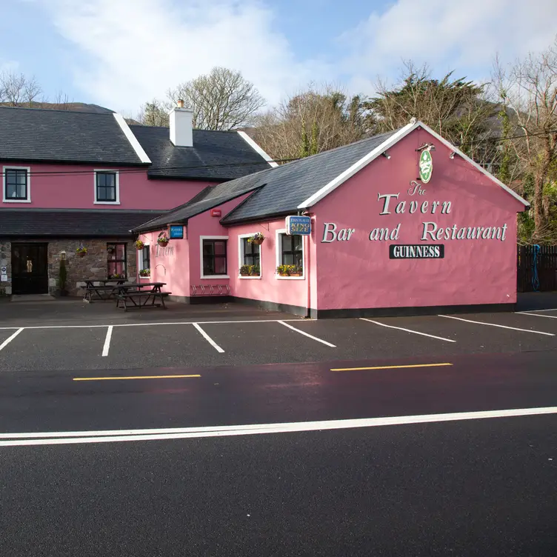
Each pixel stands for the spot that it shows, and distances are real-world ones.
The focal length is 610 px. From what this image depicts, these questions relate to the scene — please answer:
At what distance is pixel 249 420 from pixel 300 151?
36.0m

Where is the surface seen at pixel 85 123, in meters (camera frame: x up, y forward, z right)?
(7.72, 30.42, -9.59)

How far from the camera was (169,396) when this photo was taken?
7.45 meters

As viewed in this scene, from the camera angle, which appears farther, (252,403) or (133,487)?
(252,403)

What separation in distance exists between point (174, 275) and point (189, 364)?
13.0m

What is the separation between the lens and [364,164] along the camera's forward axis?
53.9 feet

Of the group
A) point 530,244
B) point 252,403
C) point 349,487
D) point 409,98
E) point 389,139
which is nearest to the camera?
point 349,487

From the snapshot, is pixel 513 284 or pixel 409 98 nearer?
pixel 513 284

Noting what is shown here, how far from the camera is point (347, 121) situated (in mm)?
43875

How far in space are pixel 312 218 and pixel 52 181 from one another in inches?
630

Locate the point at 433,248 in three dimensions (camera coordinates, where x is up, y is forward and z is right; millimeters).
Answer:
(838, 17094, 4336)

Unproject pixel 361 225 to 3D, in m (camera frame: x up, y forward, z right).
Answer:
(1.43, 16.55, 2.23)

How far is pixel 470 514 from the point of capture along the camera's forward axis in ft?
13.0

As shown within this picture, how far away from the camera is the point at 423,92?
121 feet

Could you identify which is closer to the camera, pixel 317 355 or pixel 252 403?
pixel 252 403

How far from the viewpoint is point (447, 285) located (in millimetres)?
17234

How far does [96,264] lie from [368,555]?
24.7 metres

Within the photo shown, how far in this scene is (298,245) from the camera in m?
17.4

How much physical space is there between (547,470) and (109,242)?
2458 centimetres

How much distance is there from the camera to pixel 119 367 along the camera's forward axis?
9633 mm

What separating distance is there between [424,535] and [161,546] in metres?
1.57

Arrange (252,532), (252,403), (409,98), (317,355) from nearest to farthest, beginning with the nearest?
(252,532)
(252,403)
(317,355)
(409,98)

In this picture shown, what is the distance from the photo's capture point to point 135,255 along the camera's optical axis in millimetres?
27562
